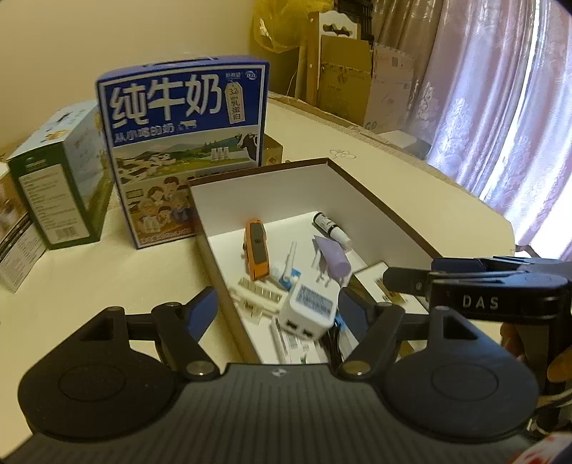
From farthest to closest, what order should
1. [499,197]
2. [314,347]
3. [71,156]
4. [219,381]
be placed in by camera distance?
[499,197], [71,156], [314,347], [219,381]

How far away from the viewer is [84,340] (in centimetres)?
6.4

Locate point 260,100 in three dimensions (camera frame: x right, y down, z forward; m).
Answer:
(-0.025, -0.175, 0.341)

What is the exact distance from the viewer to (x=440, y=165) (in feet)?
4.683

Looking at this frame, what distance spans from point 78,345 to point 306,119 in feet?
3.278

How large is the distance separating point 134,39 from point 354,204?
3.416 ft

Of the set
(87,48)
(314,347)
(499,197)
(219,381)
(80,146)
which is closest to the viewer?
(219,381)

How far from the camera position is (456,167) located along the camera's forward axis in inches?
53.64

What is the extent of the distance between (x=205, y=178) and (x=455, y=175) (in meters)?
1.618

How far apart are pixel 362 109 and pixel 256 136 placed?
0.751 m

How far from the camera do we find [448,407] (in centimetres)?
3.9

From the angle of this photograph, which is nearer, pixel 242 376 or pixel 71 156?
pixel 242 376

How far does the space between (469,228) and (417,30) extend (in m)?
1.365

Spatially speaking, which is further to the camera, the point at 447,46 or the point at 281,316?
the point at 447,46

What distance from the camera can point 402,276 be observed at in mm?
178

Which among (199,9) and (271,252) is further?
(199,9)

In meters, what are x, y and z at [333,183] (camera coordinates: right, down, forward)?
(0.096, -0.074, 0.452)

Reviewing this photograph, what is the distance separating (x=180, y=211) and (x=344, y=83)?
0.887 m

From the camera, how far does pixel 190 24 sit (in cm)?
85.4

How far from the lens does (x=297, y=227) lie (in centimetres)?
48.3

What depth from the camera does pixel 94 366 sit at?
2.01 inches

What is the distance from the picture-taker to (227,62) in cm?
28.9

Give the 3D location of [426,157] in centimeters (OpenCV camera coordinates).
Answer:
(93.8, -43.6, 146.3)
